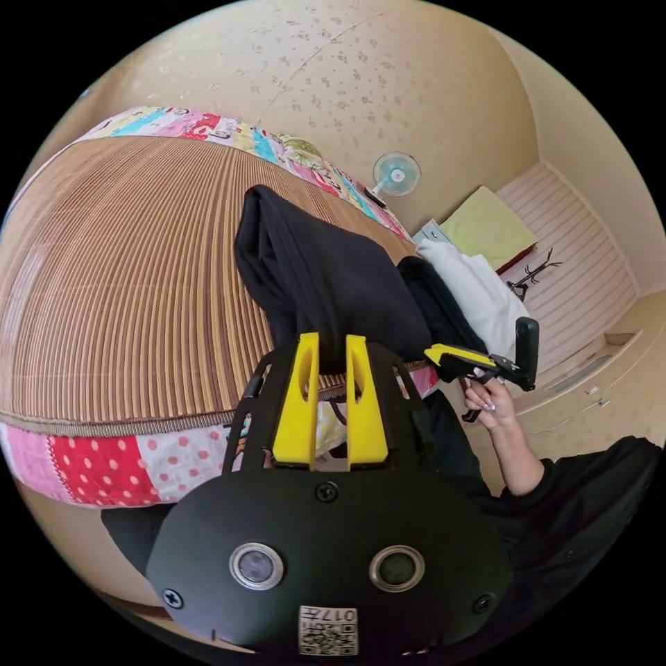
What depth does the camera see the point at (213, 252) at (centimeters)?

~26.5cm

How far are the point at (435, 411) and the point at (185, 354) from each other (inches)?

~25.4in

